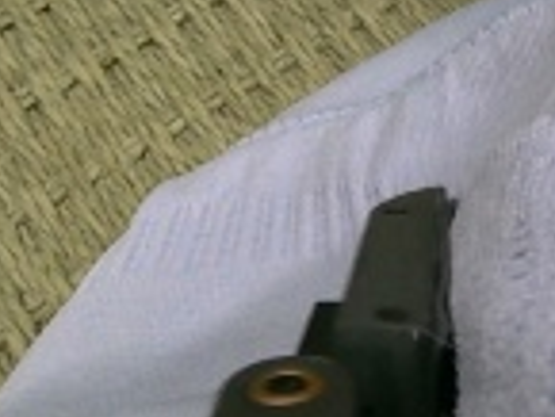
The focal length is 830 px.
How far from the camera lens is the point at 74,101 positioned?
8.77 inches

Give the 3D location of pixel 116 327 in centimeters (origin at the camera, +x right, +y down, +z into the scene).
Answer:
(-3.2, 2.5, 18.8)

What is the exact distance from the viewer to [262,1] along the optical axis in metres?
0.221

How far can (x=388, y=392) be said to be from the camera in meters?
0.079

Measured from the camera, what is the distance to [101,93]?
221 millimetres

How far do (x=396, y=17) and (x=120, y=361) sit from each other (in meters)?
0.104

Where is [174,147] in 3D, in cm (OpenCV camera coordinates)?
(-2.3, -1.4, 21.1)

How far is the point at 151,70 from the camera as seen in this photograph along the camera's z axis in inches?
8.67

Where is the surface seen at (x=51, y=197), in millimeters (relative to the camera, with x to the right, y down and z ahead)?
(-50, -2, 213)

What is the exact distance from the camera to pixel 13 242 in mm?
211

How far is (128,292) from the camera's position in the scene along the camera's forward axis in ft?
0.626

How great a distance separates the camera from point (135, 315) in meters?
0.188

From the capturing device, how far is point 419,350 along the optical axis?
78mm
